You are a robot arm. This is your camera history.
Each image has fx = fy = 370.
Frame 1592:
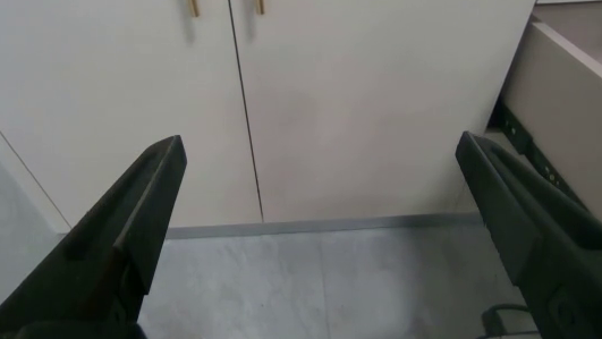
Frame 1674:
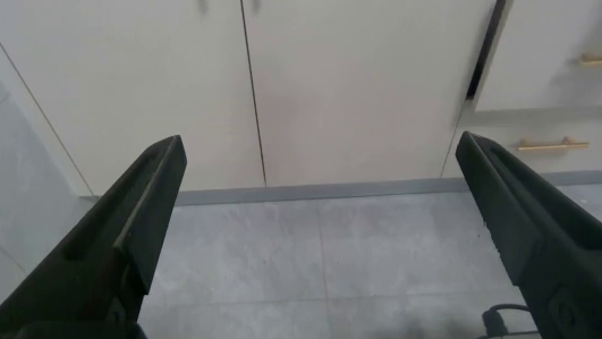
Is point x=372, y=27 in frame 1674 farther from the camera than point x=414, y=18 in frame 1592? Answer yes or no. Yes
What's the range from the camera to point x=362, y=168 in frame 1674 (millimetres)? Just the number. 860
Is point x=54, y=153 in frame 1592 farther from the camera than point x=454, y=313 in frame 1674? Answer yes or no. No
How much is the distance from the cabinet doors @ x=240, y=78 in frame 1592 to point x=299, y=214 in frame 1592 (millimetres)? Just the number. 350
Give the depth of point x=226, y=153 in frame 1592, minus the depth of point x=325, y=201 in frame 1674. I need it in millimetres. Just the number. -334
